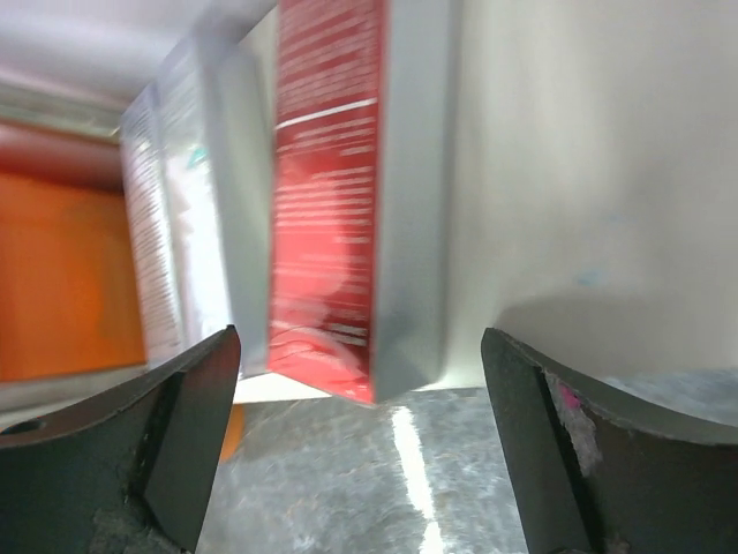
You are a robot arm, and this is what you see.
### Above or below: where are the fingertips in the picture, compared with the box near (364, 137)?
Below

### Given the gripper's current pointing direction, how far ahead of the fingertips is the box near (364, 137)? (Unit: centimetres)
Approximately 4.1 centimeters

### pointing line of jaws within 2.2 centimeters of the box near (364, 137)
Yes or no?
No

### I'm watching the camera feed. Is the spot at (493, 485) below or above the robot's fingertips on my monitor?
Below

